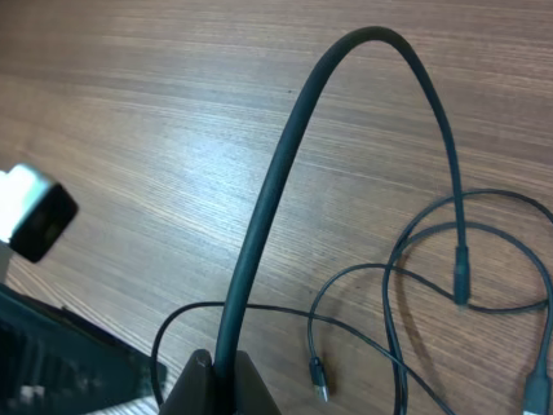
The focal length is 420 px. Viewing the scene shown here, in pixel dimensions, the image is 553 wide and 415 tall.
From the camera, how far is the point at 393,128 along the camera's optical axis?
1.252ft

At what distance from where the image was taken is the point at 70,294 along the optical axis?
0.451 m

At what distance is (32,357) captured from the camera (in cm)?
15.0

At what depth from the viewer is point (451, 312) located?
0.335 metres

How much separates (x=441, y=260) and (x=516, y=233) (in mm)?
55

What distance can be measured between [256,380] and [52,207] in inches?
6.98

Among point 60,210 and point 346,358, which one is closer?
point 60,210

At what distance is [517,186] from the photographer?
342mm

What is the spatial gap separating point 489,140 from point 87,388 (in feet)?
1.109

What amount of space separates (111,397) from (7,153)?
0.521 metres

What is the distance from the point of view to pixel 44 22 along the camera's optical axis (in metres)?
0.576

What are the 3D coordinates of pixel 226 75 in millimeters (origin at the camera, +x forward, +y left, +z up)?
(450, 54, 142)

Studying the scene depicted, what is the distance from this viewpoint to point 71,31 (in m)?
0.550

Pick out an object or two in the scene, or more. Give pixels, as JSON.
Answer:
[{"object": "cable", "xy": [279, 179]}]

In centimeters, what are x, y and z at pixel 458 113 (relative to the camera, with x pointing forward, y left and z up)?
(36.8, -14.8, 7.8)

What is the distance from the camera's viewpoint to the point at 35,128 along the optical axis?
531 mm

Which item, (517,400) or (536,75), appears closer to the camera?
(517,400)

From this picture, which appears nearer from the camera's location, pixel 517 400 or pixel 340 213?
pixel 517 400
